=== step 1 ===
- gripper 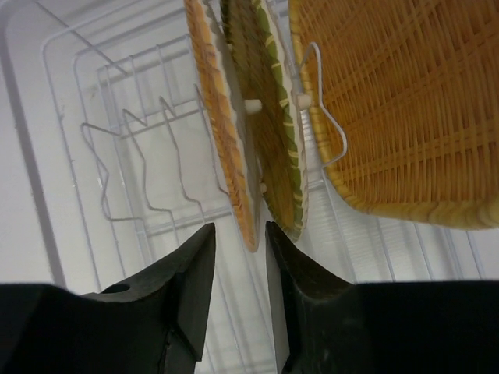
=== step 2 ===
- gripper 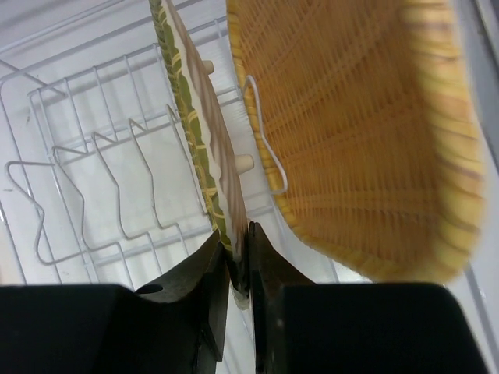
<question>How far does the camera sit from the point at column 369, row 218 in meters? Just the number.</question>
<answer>0.143</answer>
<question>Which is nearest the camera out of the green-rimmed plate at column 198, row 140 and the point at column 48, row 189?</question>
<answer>green-rimmed plate at column 198, row 140</answer>
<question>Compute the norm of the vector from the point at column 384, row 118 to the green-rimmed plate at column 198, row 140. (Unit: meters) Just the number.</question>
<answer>0.070</answer>
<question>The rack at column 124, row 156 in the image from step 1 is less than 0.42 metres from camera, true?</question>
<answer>Yes</answer>
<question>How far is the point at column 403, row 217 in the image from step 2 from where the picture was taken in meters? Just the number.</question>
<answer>0.114</answer>
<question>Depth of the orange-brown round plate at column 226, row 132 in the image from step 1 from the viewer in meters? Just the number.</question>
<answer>0.133</answer>
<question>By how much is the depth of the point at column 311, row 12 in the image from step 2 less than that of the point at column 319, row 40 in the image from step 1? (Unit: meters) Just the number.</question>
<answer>0.090</answer>
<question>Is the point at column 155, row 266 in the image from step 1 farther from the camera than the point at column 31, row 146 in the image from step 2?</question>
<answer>No</answer>
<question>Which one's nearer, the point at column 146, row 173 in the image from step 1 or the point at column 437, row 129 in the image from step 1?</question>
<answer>point at column 437, row 129 in the image from step 1</answer>
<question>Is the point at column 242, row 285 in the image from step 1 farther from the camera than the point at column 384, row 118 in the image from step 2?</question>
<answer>Yes</answer>
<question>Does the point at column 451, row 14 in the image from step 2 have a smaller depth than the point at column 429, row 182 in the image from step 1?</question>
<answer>Yes</answer>
